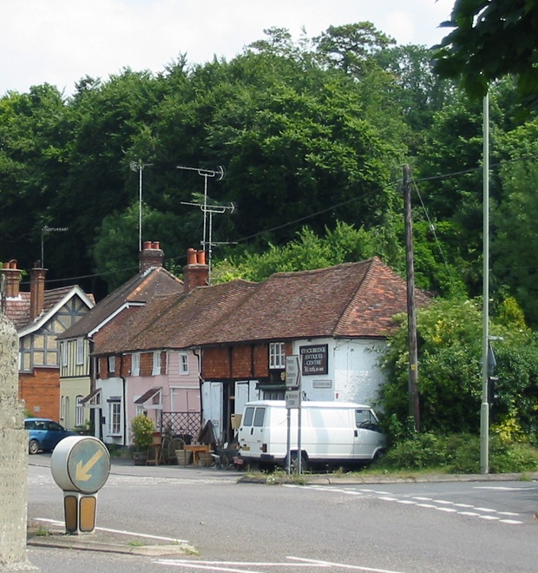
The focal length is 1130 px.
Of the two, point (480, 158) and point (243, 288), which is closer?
point (243, 288)

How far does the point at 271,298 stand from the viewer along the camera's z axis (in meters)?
43.4

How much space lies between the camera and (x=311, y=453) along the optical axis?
1300 inches

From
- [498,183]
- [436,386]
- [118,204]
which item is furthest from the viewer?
[118,204]

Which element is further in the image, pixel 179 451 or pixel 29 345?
pixel 29 345

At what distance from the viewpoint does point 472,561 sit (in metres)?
13.8

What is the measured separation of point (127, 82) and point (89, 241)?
37.2 feet

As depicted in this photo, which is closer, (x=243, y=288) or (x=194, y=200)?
(x=243, y=288)

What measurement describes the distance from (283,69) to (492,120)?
17.1m

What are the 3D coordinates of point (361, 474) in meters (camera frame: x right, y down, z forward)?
(2.52, 5.12, 30.68)

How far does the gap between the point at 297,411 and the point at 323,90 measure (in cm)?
3626

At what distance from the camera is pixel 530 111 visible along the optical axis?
22.0ft

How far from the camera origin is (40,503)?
20.8m

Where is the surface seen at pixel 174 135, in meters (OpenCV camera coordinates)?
(-5.75, -9.25, 68.95)

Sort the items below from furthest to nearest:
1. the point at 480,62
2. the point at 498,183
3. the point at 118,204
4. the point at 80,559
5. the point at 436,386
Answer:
1. the point at 118,204
2. the point at 498,183
3. the point at 436,386
4. the point at 80,559
5. the point at 480,62

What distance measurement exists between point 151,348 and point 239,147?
19388 mm

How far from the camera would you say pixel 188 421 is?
45.1 metres

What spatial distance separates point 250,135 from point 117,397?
59.2 feet

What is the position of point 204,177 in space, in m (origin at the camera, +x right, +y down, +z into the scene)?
(-3.92, -6.60, 68.37)

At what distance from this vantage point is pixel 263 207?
6503cm

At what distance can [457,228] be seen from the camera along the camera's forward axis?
2373 inches

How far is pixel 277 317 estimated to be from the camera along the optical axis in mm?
41118

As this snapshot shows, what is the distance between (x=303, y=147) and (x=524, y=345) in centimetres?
2846
